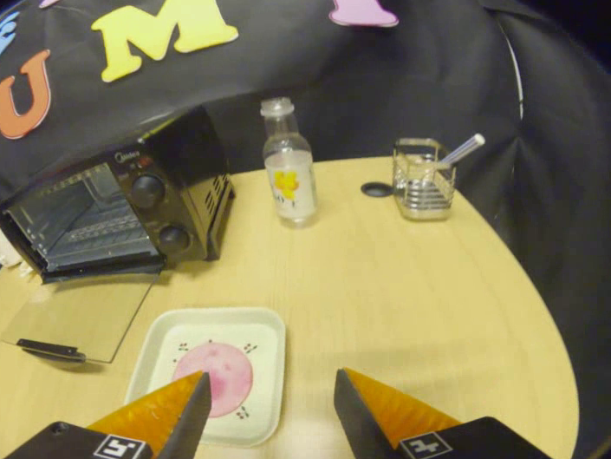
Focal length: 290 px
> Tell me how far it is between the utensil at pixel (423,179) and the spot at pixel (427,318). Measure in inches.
8.3 inches.
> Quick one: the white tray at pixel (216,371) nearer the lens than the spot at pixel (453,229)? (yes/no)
Yes.
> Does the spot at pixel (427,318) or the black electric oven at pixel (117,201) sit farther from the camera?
The black electric oven at pixel (117,201).
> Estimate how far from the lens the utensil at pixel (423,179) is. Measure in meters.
0.357 meters.
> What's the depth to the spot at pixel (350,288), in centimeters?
29.5 centimeters.
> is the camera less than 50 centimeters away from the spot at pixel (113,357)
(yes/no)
Yes.
